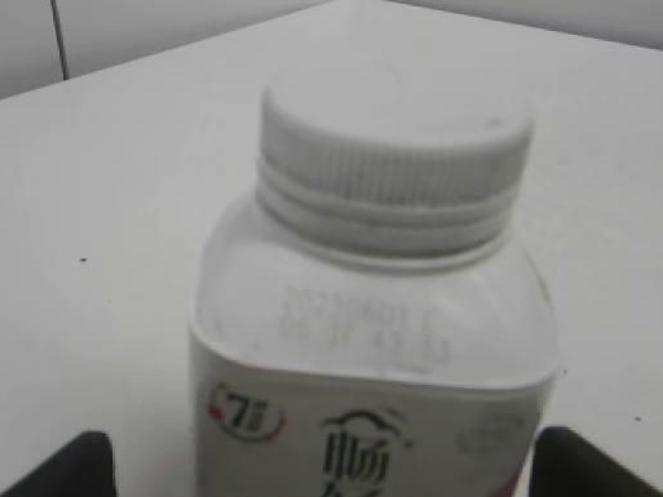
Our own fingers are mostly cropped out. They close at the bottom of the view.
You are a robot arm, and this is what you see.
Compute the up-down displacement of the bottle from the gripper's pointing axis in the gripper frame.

Jog 1.0 inches up.

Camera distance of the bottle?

Roughly 3.5 inches.

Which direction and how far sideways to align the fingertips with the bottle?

Something like 0.1 inches right.

